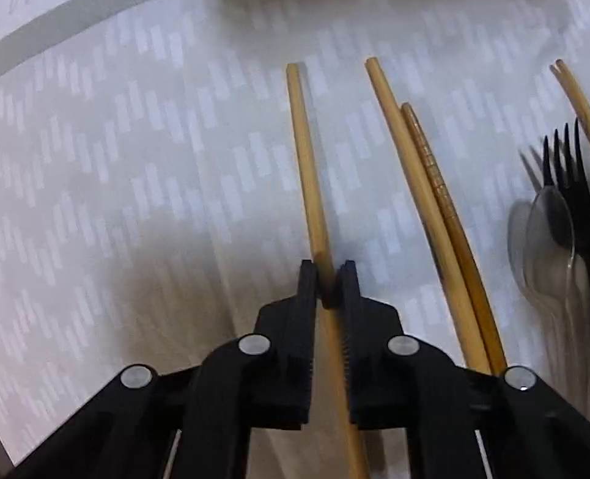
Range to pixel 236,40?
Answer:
It's about 12.6 cm away.
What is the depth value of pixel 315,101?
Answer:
12.7 cm from the camera.
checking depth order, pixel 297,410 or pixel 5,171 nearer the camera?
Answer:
Looks like pixel 297,410.
